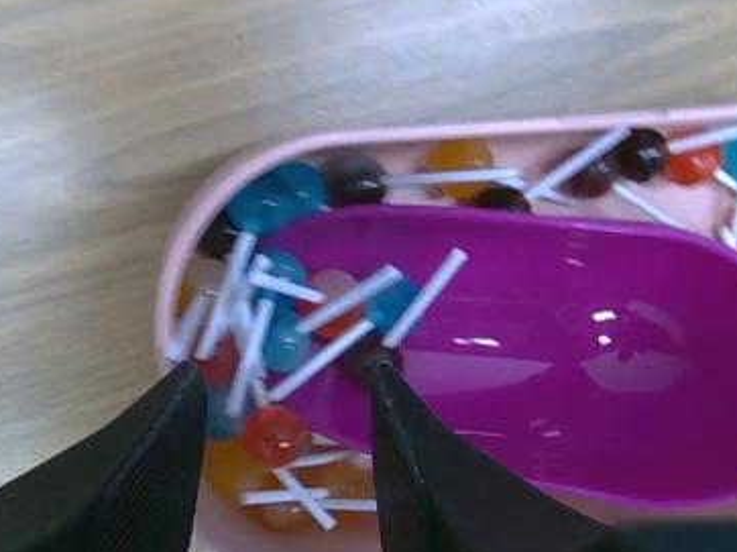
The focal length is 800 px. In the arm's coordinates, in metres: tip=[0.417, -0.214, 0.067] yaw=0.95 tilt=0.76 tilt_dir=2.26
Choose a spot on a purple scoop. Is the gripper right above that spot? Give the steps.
Purple scoop: at (630, 363)
Where the gripper would land: (252, 339)
Error right in the picture ≈ 0.076 m
Error up in the picture ≈ -0.001 m
Picture right, in the arm's axes = (cos(yaw), sin(yaw)) = (cos(0.95), sin(0.95)) = (0.582, 0.813)
Picture up, in the arm's axes = (-sin(yaw), cos(yaw)) = (-0.813, 0.582)
Move = error right * picture right + error up * picture up = 0.076 * (0.582, 0.813) + (-0.001) * (-0.813, 0.582) = (0.045, 0.061) m
Goal = tip + move = (0.417, -0.214) + (0.045, 0.061) = (0.462, -0.153) m
Distance to move = sqrt(0.045^2 + 0.061^2) = 0.076 m
Lined up (within 0.02 m)? 0.076 >= 0.02, so no
